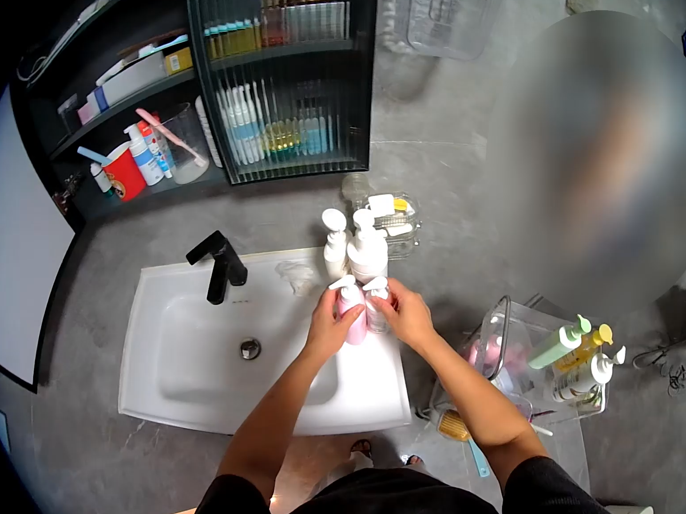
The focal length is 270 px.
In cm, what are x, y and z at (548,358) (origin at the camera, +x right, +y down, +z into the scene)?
(50.6, 25.6, 50.7)

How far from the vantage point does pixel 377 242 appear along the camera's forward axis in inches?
18.95

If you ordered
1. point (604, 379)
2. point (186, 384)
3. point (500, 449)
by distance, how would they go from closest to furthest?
point (500, 449) → point (604, 379) → point (186, 384)

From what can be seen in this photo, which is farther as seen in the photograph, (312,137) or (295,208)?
(295,208)

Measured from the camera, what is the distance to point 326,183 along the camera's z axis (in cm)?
57.7

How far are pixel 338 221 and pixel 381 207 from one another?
136 millimetres

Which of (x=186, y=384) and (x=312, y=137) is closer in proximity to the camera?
(x=312, y=137)

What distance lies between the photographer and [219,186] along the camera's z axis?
603 millimetres

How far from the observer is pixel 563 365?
523 mm

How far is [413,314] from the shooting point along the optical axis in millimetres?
420

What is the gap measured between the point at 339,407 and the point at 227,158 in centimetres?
52.9

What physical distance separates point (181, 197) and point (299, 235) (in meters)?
0.357

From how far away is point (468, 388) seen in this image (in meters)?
0.322

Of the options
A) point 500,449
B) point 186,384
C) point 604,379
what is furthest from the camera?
point 186,384

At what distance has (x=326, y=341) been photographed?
43.0 centimetres

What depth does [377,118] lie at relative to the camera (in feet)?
1.484

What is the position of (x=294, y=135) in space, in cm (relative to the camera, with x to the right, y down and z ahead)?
(-7.7, -18.0, 37.6)

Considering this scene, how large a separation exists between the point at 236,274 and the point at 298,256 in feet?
0.566

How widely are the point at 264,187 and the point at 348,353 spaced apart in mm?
425

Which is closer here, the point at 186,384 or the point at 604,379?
the point at 604,379

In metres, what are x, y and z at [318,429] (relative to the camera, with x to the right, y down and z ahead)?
(-0.069, 0.380, 0.521)

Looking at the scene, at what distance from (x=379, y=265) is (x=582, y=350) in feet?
1.832

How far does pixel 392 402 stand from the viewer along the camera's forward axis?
1.676 ft
